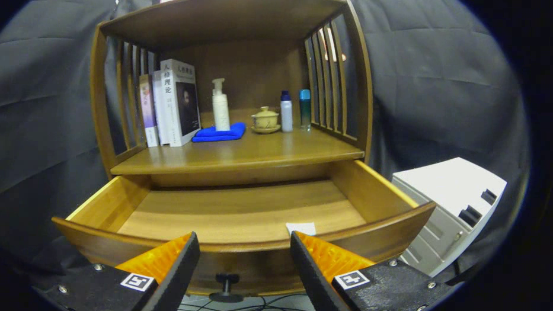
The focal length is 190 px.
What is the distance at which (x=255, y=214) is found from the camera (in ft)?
1.216

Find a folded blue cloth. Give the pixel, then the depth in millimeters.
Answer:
[215, 135], 508 millimeters

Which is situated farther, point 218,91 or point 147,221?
point 218,91

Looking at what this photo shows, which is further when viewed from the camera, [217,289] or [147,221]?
[147,221]

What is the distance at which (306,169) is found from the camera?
1.659 ft

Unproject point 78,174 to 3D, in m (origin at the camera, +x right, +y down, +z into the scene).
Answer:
(-0.896, 0.109, 0.535)

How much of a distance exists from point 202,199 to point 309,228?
0.257 metres

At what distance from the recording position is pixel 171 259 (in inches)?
3.55

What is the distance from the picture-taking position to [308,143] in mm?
458

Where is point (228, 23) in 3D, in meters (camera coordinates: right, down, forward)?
(-0.110, -0.414, 0.398)

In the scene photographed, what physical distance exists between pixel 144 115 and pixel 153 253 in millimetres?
504

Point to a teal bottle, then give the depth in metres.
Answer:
(304,108), 0.598 metres

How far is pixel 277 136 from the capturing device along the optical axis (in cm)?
53.2

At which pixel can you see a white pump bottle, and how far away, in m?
[219, 105], 0.535 m

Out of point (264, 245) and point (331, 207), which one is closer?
point (264, 245)

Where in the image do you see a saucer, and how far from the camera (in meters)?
[267,130], 0.560 meters

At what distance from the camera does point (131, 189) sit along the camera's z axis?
34.4cm

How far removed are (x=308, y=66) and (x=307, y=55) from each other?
50 mm

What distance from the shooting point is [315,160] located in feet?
1.166

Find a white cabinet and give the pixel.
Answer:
(451, 199)

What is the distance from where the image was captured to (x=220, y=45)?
563mm

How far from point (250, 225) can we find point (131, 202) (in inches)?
10.99

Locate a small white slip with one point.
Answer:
[300, 228]
